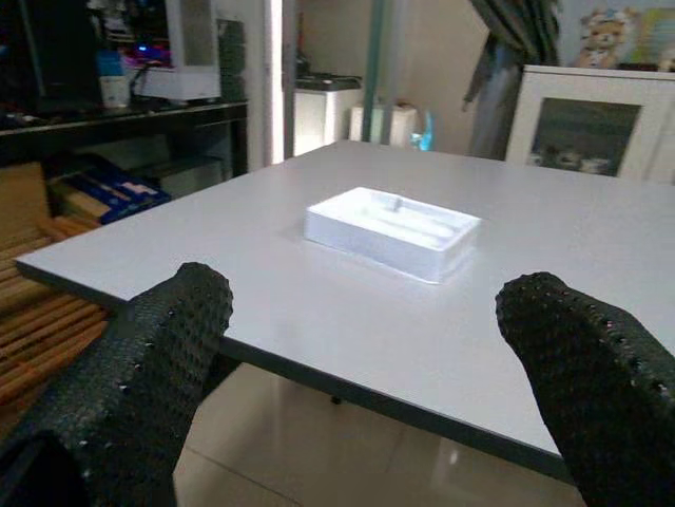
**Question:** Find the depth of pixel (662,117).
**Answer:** About 103.3 cm

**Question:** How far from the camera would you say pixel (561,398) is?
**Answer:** About 8.0 cm

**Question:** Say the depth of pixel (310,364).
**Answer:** About 28.1 cm

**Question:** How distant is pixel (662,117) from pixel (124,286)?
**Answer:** About 123.1 cm

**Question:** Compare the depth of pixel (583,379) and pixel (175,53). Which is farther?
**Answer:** Pixel (175,53)

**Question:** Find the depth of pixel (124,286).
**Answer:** About 35.5 cm

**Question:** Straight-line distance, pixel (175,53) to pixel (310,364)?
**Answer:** About 130.3 cm

